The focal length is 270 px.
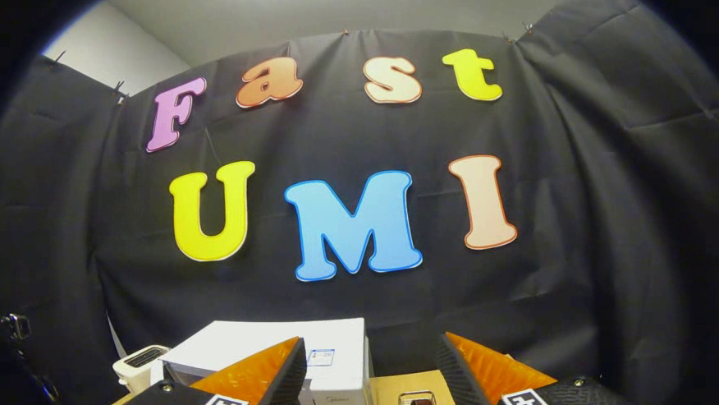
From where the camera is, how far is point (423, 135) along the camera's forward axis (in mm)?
738

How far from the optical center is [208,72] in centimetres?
75.4

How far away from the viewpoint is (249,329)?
1.681 ft

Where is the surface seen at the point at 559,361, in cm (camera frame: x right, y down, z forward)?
(62.8, 53.6, 48.8)

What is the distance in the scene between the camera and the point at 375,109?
2.452 ft

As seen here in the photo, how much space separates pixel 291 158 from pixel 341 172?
151mm

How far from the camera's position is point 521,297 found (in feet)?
2.034

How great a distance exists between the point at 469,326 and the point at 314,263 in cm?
48.5

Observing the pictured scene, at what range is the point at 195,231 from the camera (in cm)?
66.8

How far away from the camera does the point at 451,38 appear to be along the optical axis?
2.622 ft

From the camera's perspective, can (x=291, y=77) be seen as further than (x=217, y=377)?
Yes

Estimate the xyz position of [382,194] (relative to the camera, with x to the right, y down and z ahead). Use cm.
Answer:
(6.1, -2.6, 71.2)

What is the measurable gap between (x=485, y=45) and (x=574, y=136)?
54.0 cm

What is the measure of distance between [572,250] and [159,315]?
4.463 ft

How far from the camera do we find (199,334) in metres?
0.462

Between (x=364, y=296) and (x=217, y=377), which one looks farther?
(x=364, y=296)

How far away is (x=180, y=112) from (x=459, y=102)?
950mm

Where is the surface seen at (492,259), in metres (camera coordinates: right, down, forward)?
(0.380, 0.176, 0.667)

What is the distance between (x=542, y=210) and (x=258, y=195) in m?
0.844

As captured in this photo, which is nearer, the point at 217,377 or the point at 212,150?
the point at 217,377

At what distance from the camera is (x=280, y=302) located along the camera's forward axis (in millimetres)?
666
